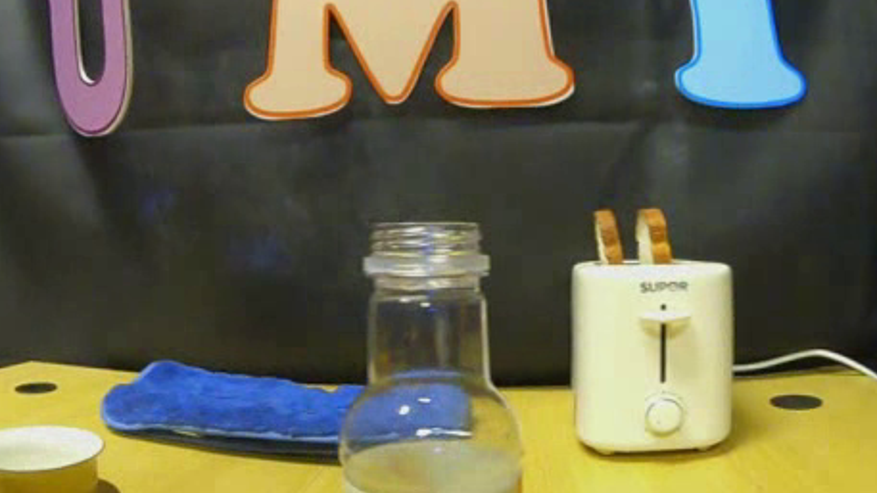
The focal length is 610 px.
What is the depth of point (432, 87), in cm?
68.6
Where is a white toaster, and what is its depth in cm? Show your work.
Location: (651, 355)
Opposite edges: (572, 356), (732, 356)
Size in the image = 732 - 572 = 160 px
True size ~ 13.3 cm
Distance = focal length * true size / size in the image = 610 * 13.3 / 160 = 50.7 cm
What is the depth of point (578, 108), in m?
0.689
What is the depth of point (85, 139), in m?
0.686
